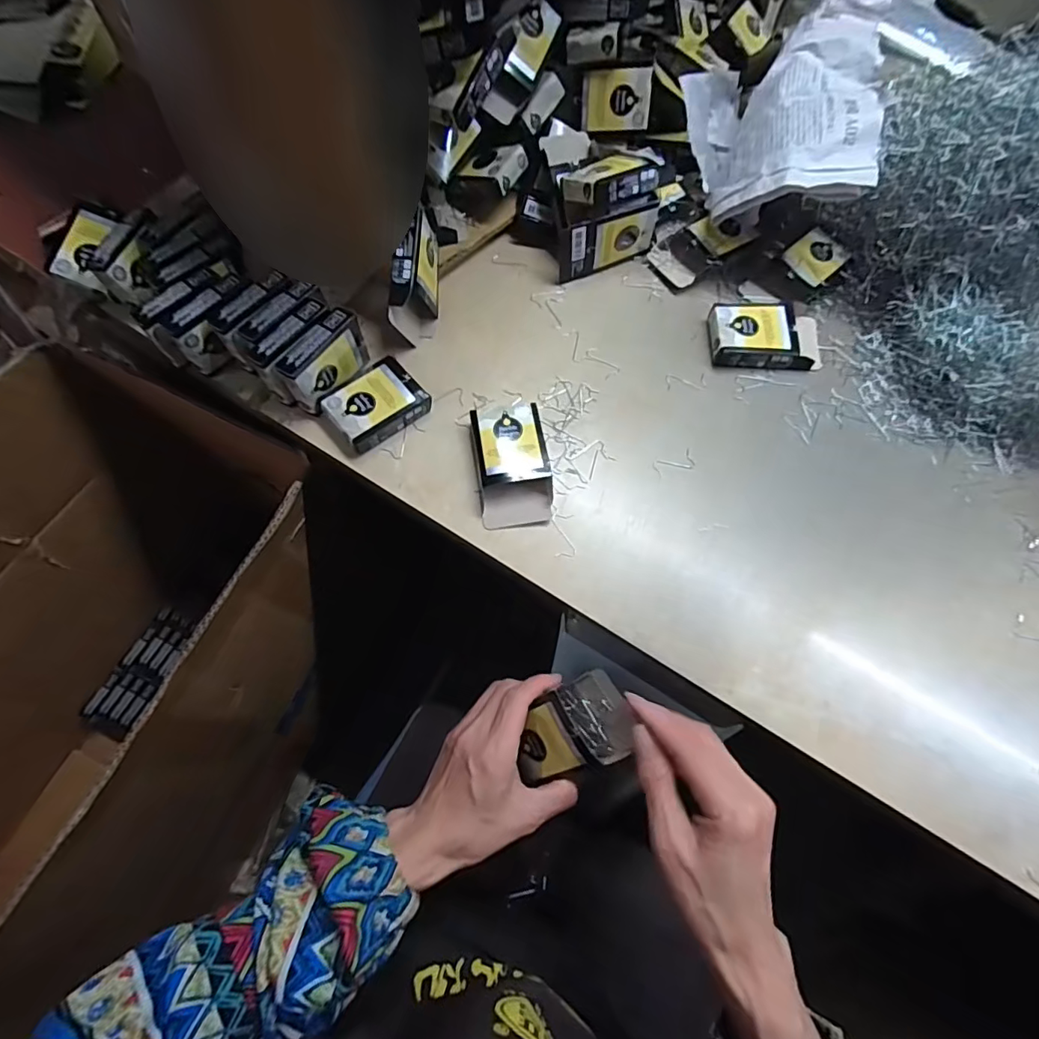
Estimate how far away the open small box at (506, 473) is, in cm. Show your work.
Endpoints: (513, 401), (529, 526)
Actual size: about 10.1 cm
Size in the image = sqrt((529 - 513)^2 + (526 - 401)^2) = 126 px
Focal length: about 510 px
Depth = focal length * actual size / size in the image = 510 * 10.1 / 126 = 40.9 cm
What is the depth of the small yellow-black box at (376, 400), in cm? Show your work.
Endpoints: (337, 432), (414, 379)
Actual size: about 7.8 cm
Size in the image = sqrt((414 - 337)^2 + (432 - 379)^2) = 93 px
Depth = focal length * actual size / size in the image = 510 * 7.8 / 93 = 42.8 cm
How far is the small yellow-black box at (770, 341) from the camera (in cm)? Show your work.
Endpoints: (707, 337), (817, 337)
Actual size: about 10.1 cm
Size in the image = 817 - 707 = 110 px
Depth = focal length * actual size / size in the image = 510 * 10.1 / 110 = 46.8 cm
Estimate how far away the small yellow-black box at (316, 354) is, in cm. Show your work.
Endpoints: (288, 395), (359, 325)
Actual size: about 8.2 cm
Size in the image = sqrt((359 - 288)^2 + (395 - 325)^2) = 100 px
Depth = focal length * actual size / size in the image = 510 * 8.2 / 100 = 41.8 cm
